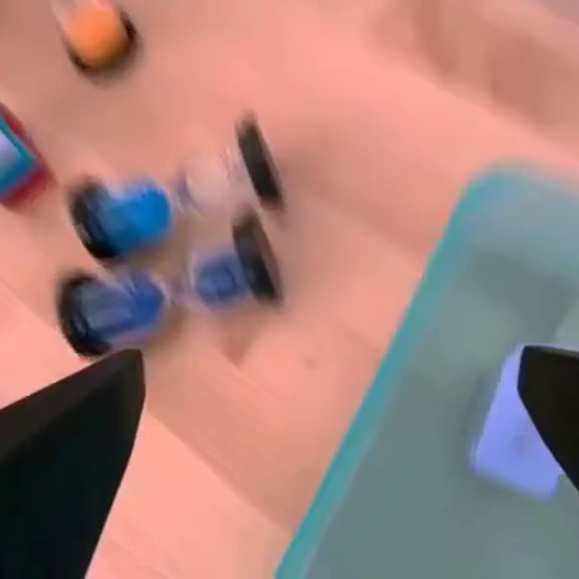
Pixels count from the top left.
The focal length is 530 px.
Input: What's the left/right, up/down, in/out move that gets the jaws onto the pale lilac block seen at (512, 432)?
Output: right 2.6 inches, down 2.3 inches, forward 2.3 inches
